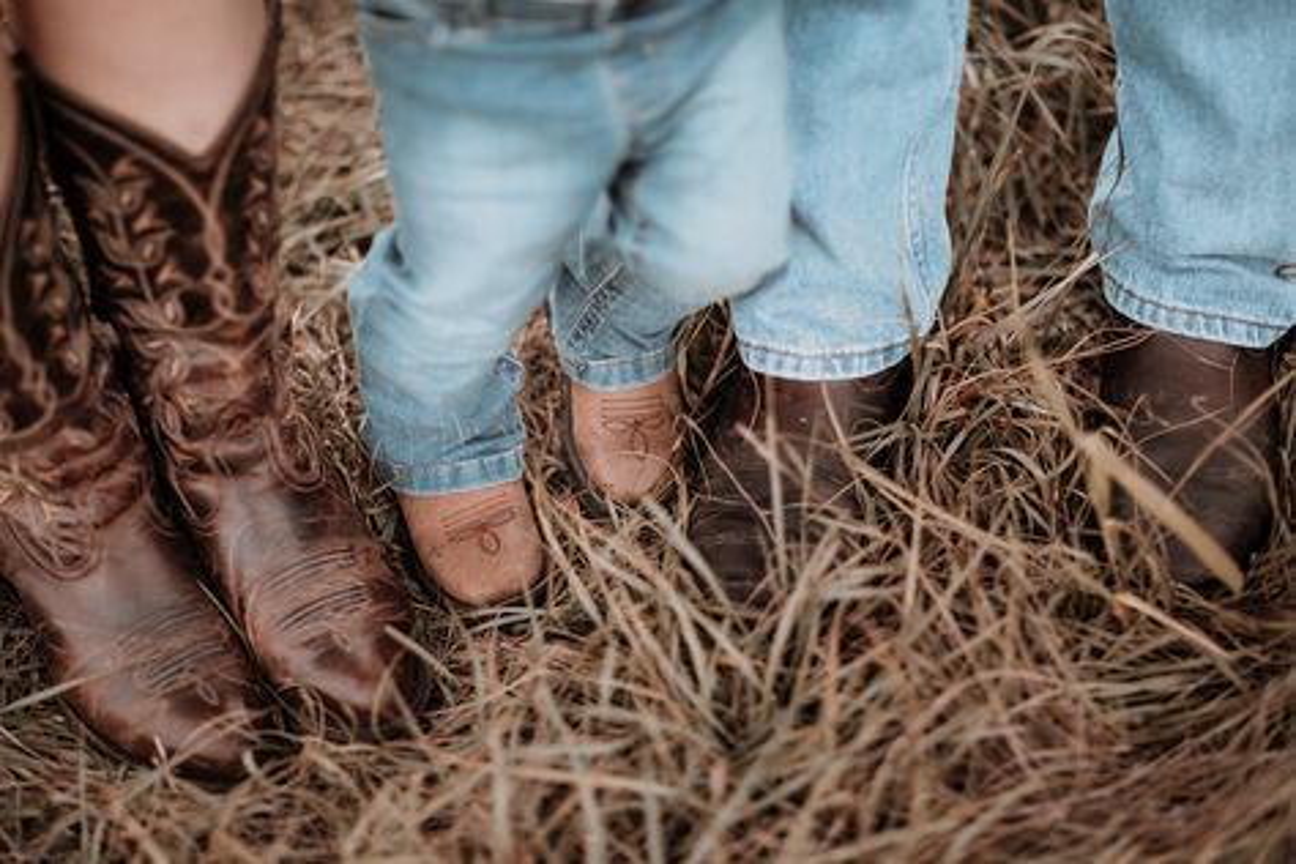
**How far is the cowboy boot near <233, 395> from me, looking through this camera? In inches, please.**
45 inches

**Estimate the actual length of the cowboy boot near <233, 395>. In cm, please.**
37 centimetres

